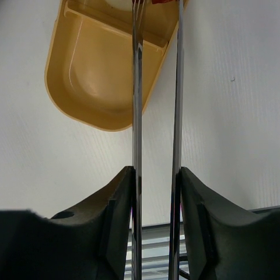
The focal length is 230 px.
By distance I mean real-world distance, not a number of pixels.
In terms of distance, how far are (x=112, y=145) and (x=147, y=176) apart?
0.210ft

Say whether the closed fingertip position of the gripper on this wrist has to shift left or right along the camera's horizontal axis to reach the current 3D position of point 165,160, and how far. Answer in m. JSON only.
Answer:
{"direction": "right", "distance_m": 0.022}

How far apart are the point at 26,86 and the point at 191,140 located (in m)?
0.20

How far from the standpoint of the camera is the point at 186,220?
0.12 meters

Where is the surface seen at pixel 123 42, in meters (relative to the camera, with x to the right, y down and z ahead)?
(-0.017, -0.103, 0.243)

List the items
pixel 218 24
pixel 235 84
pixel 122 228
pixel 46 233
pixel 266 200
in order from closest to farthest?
pixel 46 233, pixel 122 228, pixel 218 24, pixel 235 84, pixel 266 200

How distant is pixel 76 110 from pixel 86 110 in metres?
0.01

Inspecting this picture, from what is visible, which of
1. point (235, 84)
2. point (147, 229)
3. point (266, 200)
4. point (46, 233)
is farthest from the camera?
point (147, 229)

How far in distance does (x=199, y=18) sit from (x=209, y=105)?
0.301 ft

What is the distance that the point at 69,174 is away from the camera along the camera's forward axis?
317mm

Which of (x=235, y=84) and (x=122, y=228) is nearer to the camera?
(x=122, y=228)

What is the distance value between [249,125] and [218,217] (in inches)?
8.99

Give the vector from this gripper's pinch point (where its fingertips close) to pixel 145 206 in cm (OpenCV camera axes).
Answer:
(-0.2, 7.3, 17.7)

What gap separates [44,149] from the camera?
30.5 cm

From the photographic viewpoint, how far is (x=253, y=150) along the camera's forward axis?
0.905 ft

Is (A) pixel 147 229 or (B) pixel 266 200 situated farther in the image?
(A) pixel 147 229

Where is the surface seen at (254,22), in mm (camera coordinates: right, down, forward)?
(117, -120, 223)

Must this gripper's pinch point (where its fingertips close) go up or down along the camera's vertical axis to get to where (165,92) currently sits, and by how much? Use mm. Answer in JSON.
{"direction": "up", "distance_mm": 76}

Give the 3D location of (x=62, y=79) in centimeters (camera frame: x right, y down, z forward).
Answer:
(-8.2, -6.5, 25.2)

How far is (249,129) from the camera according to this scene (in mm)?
266

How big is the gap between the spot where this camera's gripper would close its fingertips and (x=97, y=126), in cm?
11.4

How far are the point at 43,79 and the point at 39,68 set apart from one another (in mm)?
12

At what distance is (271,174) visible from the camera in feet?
0.94

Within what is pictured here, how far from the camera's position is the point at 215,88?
0.25 m

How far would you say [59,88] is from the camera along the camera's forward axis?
245mm

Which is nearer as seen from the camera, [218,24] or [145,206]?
[218,24]

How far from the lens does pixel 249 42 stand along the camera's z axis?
0.755 feet
